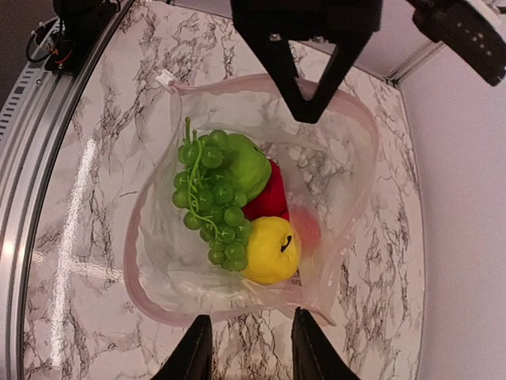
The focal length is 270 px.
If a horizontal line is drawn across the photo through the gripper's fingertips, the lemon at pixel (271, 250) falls above it.
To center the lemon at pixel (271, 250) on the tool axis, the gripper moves 2.5cm to the right and 8.8cm down.
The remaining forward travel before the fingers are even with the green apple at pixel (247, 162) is 18.9cm.
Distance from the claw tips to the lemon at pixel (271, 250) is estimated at 17.9cm.
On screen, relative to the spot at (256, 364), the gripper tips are higher.
